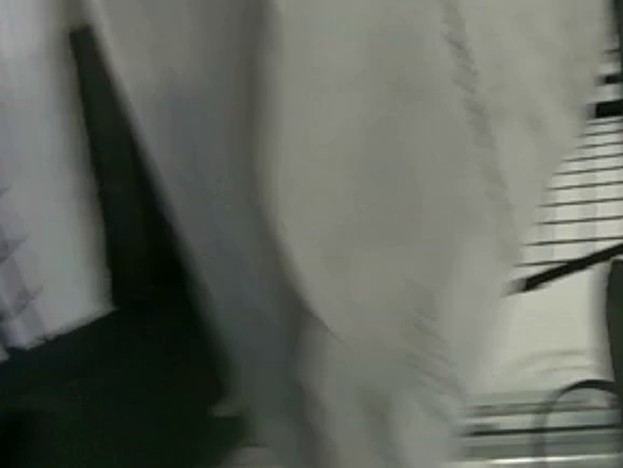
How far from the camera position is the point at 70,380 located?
96 mm

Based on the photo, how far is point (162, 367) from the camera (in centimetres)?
11.9

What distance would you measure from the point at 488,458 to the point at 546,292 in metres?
0.11

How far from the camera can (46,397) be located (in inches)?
3.58

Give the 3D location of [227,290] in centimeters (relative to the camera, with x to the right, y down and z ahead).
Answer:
(-1.1, 0.7, 11.6)

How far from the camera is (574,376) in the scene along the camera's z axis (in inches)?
17.86

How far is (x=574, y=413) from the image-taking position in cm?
46.1

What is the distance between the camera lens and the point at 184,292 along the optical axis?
125 mm

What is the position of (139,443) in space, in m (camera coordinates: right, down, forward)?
(-0.021, 0.026, 0.111)

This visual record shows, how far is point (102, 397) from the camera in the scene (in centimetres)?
9.9

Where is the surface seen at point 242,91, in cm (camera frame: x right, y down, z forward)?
(-0.8, -1.8, 10.7)

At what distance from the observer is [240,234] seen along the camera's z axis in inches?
4.41

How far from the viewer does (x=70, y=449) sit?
0.302 feet
